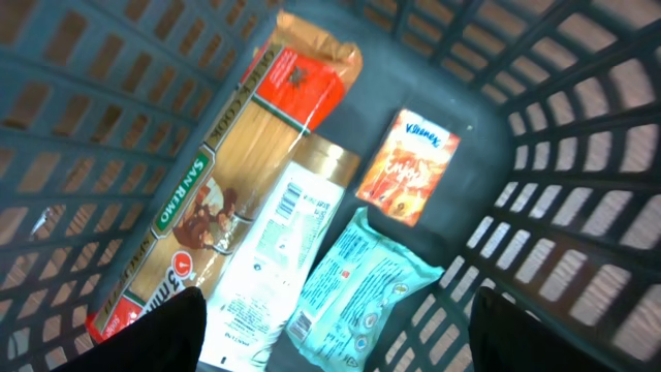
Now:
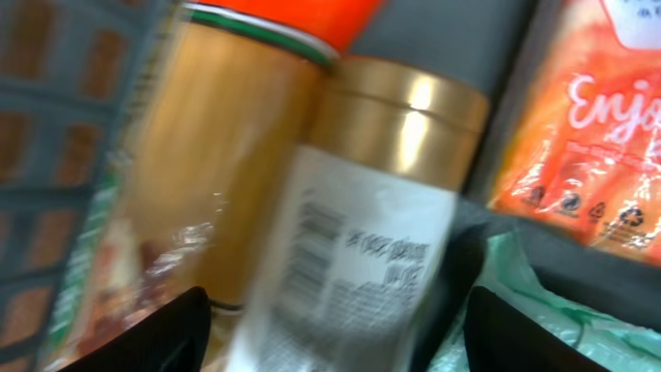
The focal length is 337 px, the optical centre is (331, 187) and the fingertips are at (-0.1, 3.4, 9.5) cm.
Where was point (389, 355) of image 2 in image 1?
[310, 241]
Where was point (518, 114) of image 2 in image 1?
[371, 165]
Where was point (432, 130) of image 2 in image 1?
[337, 165]
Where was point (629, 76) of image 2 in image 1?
[405, 158]
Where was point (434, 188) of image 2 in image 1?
[336, 185]
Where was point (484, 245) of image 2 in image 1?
[355, 211]
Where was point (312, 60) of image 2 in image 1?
[302, 132]
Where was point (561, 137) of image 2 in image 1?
[381, 175]
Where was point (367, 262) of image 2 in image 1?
[308, 206]
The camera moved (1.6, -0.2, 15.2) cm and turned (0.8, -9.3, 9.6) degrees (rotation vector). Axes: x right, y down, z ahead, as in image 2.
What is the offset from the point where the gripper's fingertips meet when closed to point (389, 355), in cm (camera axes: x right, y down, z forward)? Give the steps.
Same point in image 1: (310, 241)
Lens distortion: small
Corrected for the turn = (310, 241) rotated by (-0.8, 9.3, -9.6) degrees = (374, 244)
Parallax in y = 244 - 355 = -111 px
Pixels from centre = 244 - 187 = 57 px
Depth = (focal length * move down - pixels from centre * move ahead) / parallax = (337 * (-0.2) - 57 * 15.2) / (-111) = (-67.4 - 866.4) / (-111) = -933.8 / (-111) = 8.4 cm
Right of the camera = (x - centre x) * depth / focal length = (389 - 331) * 8.4 / 337 = 1.4 cm
Down from the camera = (y - centre y) * depth / focal length = (355 - 187) * 8.4 / 337 = 4.2 cm
Offset = (right, down, depth) - fingertips = (1.4, 4.2, 8.4) - (-0.1, 3.4, 9.5) = (1.5, 0.8, -1.1) cm
Would closing now pinch that exact spot? yes
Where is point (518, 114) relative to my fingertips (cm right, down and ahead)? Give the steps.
Same point in image 1: (371, 165)
Lens distortion: small
Corrected for the turn = (371, 165) rotated by (-0.8, 9.3, -9.6) degrees = (424, 158)
Parallax in x = 424 - 518 = -94 px
Pixels from centre = 424 - 331 = 93 px
Depth = (focal length * move right - pixels from centre * move ahead) / parallax = (337 * 1.6 - 93 * 15.2) / (-94) = (539.2 - 1413.6) / (-94) = -874.4 / (-94) = 9.3 cm
Right of the camera = (x - centre x) * depth / focal length = (518 - 331) * 9.3 / 337 = 5.2 cm
Down from the camera = (y - centre y) * depth / focal length = (114 - 187) * 9.3 / 337 = -2.0 cm
Offset = (right, down, depth) - fingertips = (5.2, -2.0, 9.3) - (-0.1, 3.4, 9.5) = (5.3, -5.4, -0.2) cm
Would closing now pinch that exact spot? no
